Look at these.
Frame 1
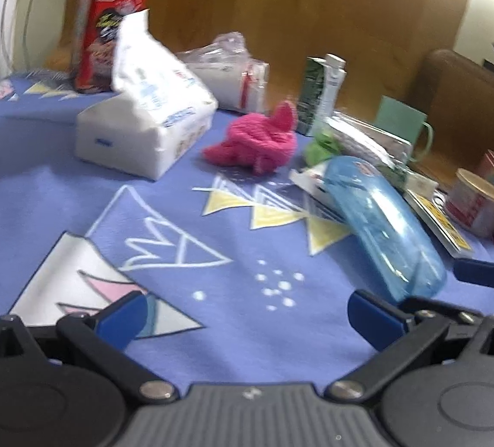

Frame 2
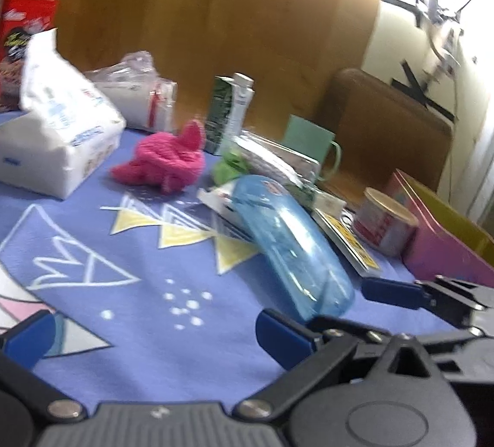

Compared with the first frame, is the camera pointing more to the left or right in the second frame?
right

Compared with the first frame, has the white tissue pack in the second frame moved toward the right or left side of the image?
left

